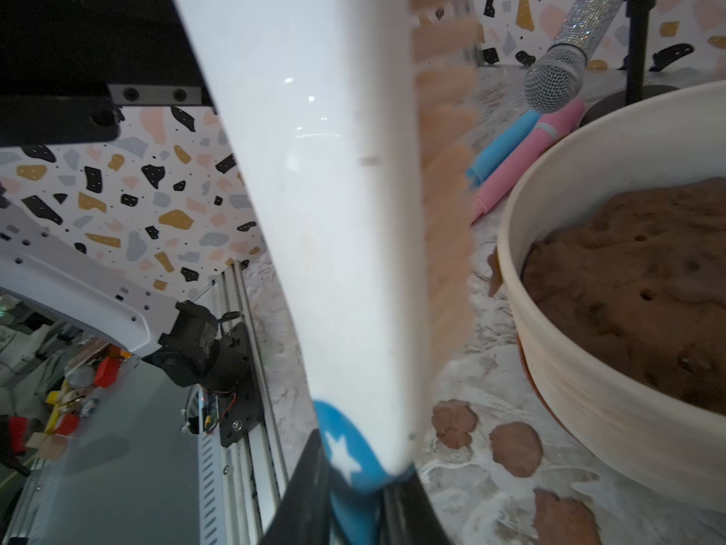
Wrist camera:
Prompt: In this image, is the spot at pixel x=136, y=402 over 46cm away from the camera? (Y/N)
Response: Y

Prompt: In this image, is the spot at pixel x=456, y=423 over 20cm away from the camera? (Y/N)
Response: Y

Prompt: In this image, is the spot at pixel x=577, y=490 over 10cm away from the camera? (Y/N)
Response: Y

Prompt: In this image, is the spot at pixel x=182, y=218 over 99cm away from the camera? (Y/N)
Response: N

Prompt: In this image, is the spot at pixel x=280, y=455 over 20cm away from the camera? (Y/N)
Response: Y

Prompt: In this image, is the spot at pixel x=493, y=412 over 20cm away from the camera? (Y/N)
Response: Y

